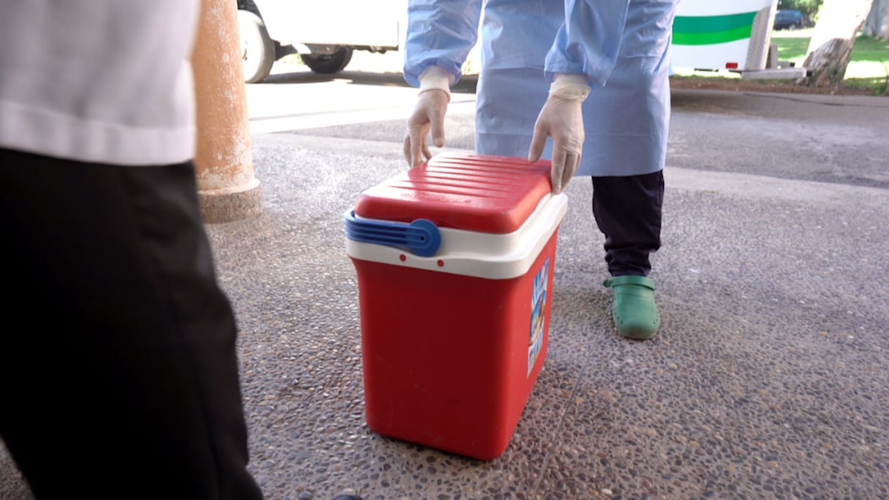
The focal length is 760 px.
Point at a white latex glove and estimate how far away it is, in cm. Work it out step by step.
Pixel: (562, 128)
Endpoints: (553, 193), (568, 74)
Apparent size = √((568 - 553)² + (193 - 74)²) = 120 px
Actual size ≈ 19.8 cm
Distance = focal length × actual size / apparent size = 760 × 19.8 / 120 = 125.4 cm
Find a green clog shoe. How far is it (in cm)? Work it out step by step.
Pixel: (634, 306)
Endpoints: (625, 275), (645, 339)
Apparent size = √((645 - 625)² + (339 - 275)²) = 67 px
Actual size ≈ 13.9 cm
Distance = focal length × actual size / apparent size = 760 × 13.9 / 67 = 157.7 cm
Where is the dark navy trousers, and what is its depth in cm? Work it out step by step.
Pixel: (629, 220)
Endpoints: (629, 175), (629, 274)
Apparent size = 274 - 175 = 99 px
Actual size ≈ 21.6 cm
Distance = focal length × actual size / apparent size = 760 × 21.6 / 99 = 165.8 cm
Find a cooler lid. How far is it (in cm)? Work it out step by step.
Pixel: (461, 193)
Endpoints: (354, 205), (550, 186)
Apparent size = √((550 - 354)² + (205 - 186)²) = 197 px
Actual size ≈ 28.3 cm
Distance = focal length × actual size / apparent size = 760 × 28.3 / 197 = 109.2 cm
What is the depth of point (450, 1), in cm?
142.5
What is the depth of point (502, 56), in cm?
157.9
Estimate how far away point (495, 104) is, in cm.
160.5
